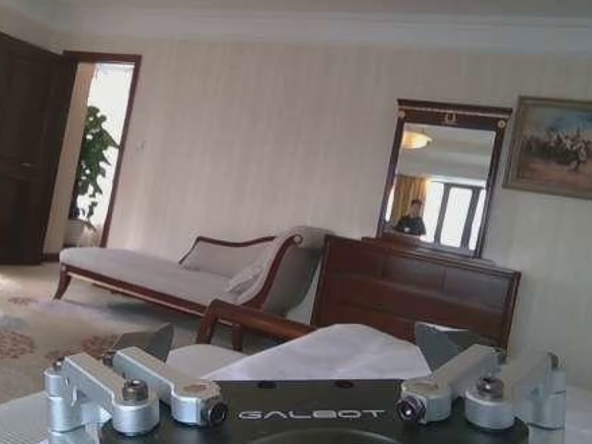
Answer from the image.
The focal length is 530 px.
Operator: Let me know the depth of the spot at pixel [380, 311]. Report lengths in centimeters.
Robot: About 323.3 centimeters.
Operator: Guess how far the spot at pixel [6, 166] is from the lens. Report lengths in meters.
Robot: It's about 4.427 meters away.
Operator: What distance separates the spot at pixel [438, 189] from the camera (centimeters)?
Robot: It's 357.4 centimeters away.
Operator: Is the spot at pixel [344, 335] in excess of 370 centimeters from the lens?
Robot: no
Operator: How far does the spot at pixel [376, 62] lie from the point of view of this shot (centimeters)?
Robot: Roughly 378.7 centimeters from the viewpoint.
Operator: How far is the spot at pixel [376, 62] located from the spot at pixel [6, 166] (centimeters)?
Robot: About 320.3 centimeters.
